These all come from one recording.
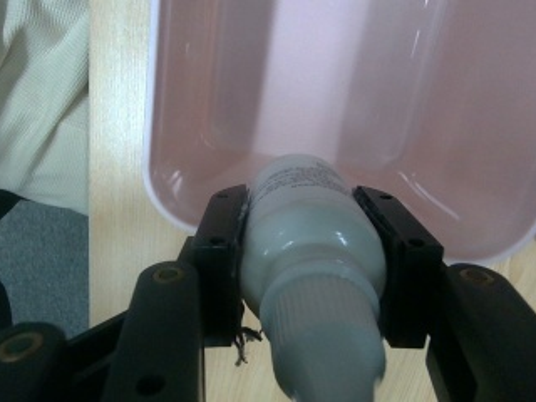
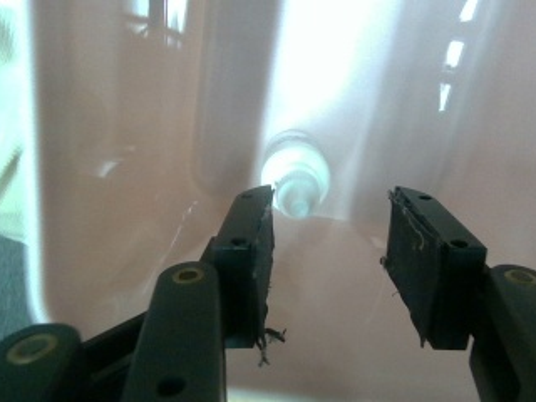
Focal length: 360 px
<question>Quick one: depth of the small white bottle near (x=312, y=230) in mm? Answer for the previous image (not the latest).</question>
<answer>77 millimetres</answer>
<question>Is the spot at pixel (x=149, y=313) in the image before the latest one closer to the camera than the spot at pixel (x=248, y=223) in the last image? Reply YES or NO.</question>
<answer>YES</answer>
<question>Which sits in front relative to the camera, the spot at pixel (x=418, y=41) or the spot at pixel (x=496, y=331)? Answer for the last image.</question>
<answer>the spot at pixel (x=496, y=331)</answer>
